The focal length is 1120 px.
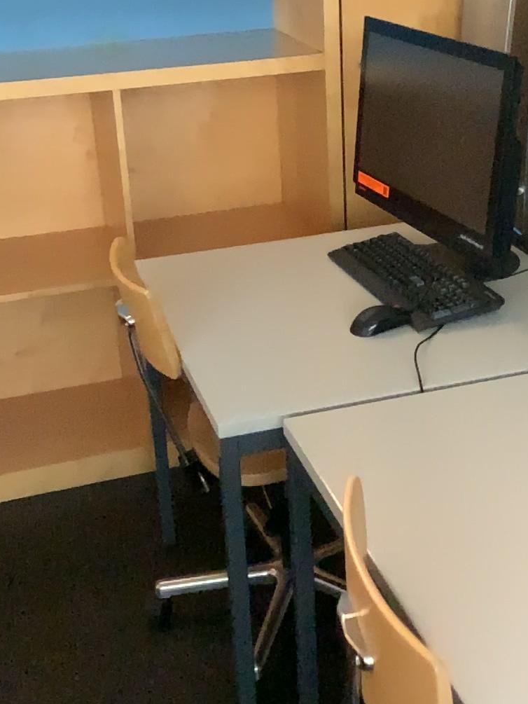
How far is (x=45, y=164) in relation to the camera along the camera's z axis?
3.10 m

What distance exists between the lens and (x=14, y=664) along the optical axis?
93.4 inches

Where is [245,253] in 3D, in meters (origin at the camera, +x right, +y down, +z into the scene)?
(-0.04, -0.22, 2.48)

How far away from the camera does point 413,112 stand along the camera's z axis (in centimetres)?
222

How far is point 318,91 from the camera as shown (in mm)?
2803

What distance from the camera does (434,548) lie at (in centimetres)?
141

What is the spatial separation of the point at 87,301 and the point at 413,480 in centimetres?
197

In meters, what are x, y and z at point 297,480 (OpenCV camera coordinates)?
(0.05, 0.20, 1.78)

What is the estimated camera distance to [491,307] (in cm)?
208

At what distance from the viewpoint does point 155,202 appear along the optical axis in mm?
3207

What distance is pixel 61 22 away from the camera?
9.69ft

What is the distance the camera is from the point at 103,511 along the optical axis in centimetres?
287

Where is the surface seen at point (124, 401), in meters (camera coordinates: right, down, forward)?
(-0.40, 0.14, 3.27)
